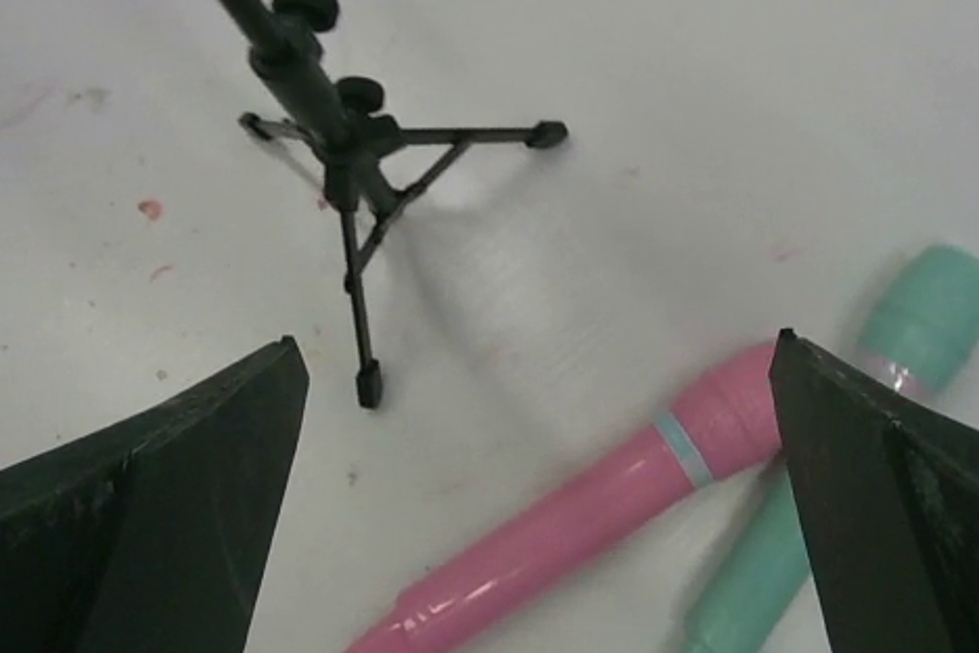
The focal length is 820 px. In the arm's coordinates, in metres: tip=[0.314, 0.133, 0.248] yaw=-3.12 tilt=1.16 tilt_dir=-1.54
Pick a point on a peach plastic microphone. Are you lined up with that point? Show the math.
Peach plastic microphone: pixel (720, 432)
Going straight down, the gripper lands at: (573, 441)
Offset right in the picture ~ 0.062 m
Offset up in the picture ~ 0.000 m
Picture right, in the arm's axes = (cos(yaw), sin(yaw)) = (cos(-3.12), sin(-3.12)) = (-1.000, -0.022)
Picture up, in the arm's axes = (-sin(yaw), cos(yaw)) = (0.022, -1.000)
Move = offset right * picture right + offset up * picture up = 0.062 * (-1.000, -0.022) + 0.000 * (0.022, -1.000) = (-0.062, -0.001) m
Goal = tip + move = (0.314, 0.133) + (-0.062, -0.001) = (0.252, 0.132) m
Length of the move = sqrt((-0.062)**2 + (-0.001)**2) = 0.062 m
Lined up (within 0.02 m)? 0.062 >= 0.02, so no
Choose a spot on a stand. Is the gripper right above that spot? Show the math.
Stand: pixel (335, 120)
Going straight down, the gripper lands at: (573, 441)
Offset right in the picture ~ -0.081 m
Offset up in the picture ~ 0.105 m
Picture right, in the arm's axes = (cos(yaw), sin(yaw)) = (cos(-3.12), sin(-3.12)) = (-1.000, -0.022)
Picture up, in the arm's axes = (-sin(yaw), cos(yaw)) = (0.022, -1.000)
Move = offset right * picture right + offset up * picture up = -0.081 * (-1.000, -0.022) + 0.105 * (0.022, -1.000) = (0.083, -0.103) m
Goal = tip + move = (0.314, 0.133) + (0.083, -0.103) = (0.397, 0.030) m
Length of the move = sqrt(0.083**2 + (-0.103)**2) = 0.132 m
Lined up (within 0.02 m)? 0.132 >= 0.02, so no
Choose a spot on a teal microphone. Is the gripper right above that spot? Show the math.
Teal microphone: pixel (921, 333)
Going straight down, the gripper lands at: (573, 441)
Offset right in the picture ~ 0.150 m
Offset up in the picture ~ 0.040 m
Picture right, in the arm's axes = (cos(yaw), sin(yaw)) = (cos(-3.12), sin(-3.12)) = (-1.000, -0.022)
Picture up, in the arm's axes = (-sin(yaw), cos(yaw)) = (0.022, -1.000)
Move = offset right * picture right + offset up * picture up = 0.150 * (-1.000, -0.022) + 0.040 * (0.022, -1.000) = (-0.149, -0.043) m
Goal = tip + move = (0.314, 0.133) + (-0.149, -0.043) = (0.165, 0.090) m
Length of the move = sqrt((-0.149)**2 + (-0.043)**2) = 0.155 m
Lined up (within 0.02 m)? 0.155 >= 0.02, so no
